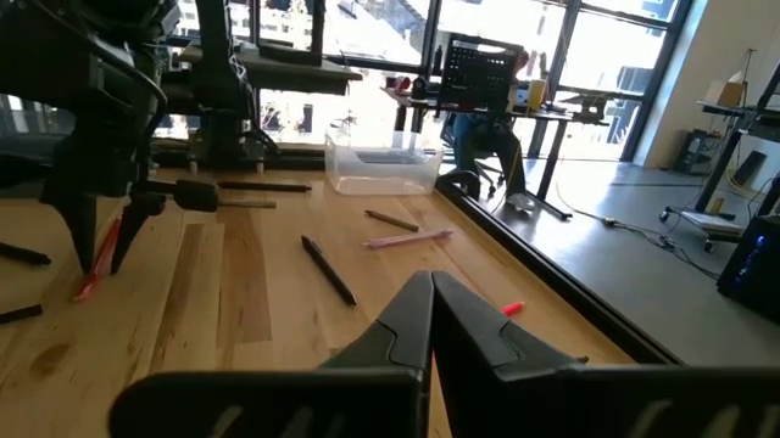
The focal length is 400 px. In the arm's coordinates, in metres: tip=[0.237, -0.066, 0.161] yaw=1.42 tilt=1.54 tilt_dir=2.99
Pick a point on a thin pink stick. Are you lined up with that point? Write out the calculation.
Thin pink stick: at (385, 242)
Where the gripper would land, going straight down: below the picture
Error right in the picture ~ -0.002 m
Error up in the picture ~ 0.372 m
Picture right, in the arm's axes = (cos(yaw), sin(yaw)) = (cos(1.42), sin(1.42)) = (0.150, 0.989)
Picture up, in the arm's axes = (-sin(yaw), cos(yaw)) = (-0.989, 0.150)
Move = error right * picture right + error up * picture up = -0.002 * (0.150, 0.989) + 0.372 * (-0.989, 0.150) = (-0.368, 0.054) m
Goal = tip + move = (0.237, -0.066) + (-0.368, 0.054) = (-0.131, -0.012) m
Distance to move = sqrt((-0.368)**2 + 0.054**2) = 0.372 m
Lined up (within 0.02 m)? 0.372 >= 0.02, so no
